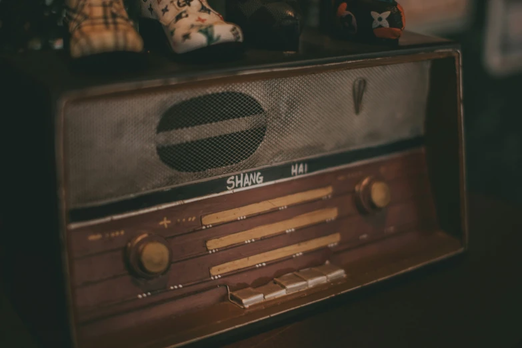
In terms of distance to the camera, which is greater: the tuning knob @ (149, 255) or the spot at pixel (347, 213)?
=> The spot at pixel (347, 213) is the more distant one.
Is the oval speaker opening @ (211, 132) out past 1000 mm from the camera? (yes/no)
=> No.
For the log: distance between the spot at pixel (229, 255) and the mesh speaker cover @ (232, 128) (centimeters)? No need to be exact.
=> Roughly 9 cm in a straight line.
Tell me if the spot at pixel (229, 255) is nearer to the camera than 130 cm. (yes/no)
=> Yes.
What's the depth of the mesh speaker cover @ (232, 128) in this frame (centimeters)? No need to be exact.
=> About 61 cm.
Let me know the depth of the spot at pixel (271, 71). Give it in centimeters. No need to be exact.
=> Looks like 59 cm.
